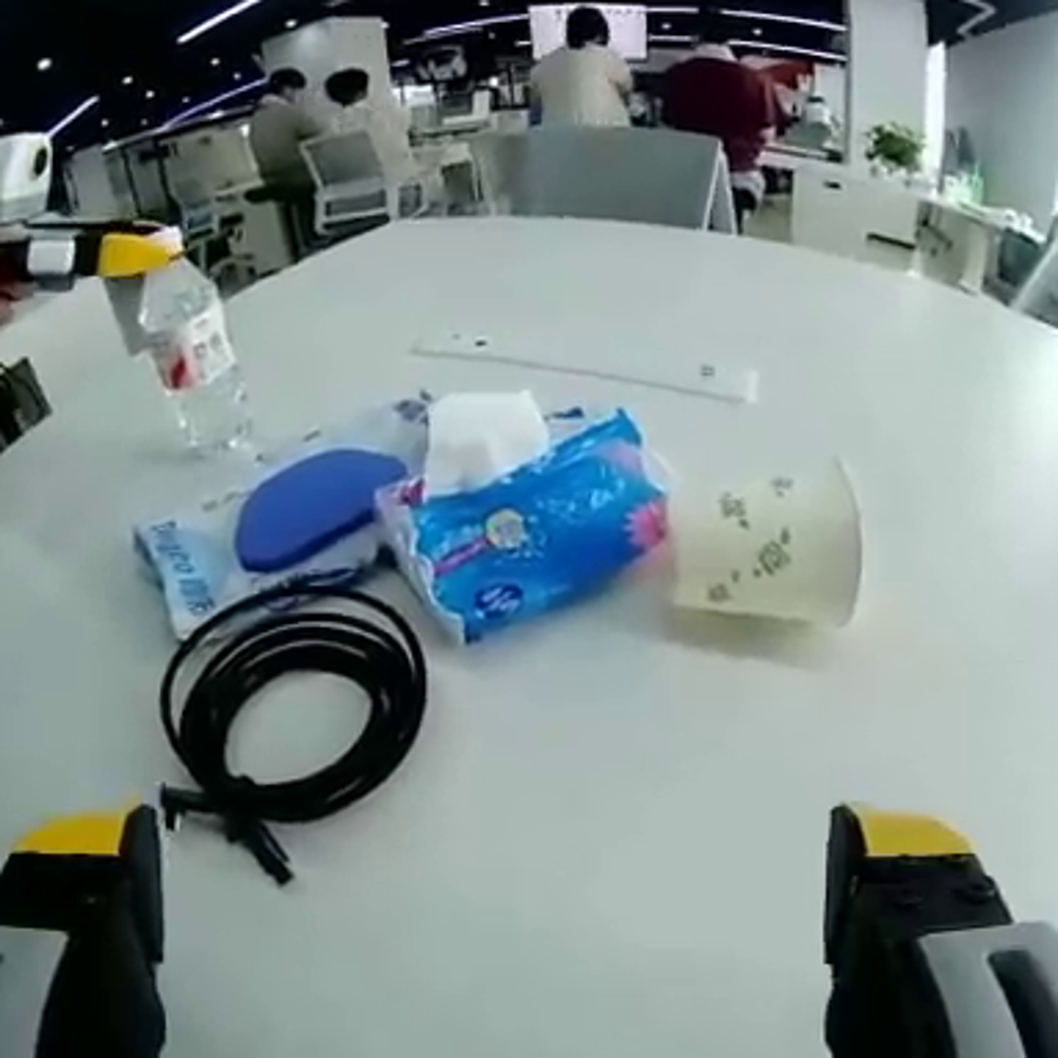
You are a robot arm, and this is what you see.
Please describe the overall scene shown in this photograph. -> Several everyday items are laid out on a white table in an office, with gripper jaws visible at the lower edges of the picture. In the background, several people are seen among desks and chairs beneath a dark ceiling with strip lights.
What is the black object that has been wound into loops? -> A coiled cable
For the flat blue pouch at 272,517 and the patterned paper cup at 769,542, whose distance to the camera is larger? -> the flat blue pouch
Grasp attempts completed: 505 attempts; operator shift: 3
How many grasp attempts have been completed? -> A total of 505 attempts have been completed.
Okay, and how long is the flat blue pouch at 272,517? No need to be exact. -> about 11cm
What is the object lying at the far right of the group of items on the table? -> It is a pale paper cup lying on its side.
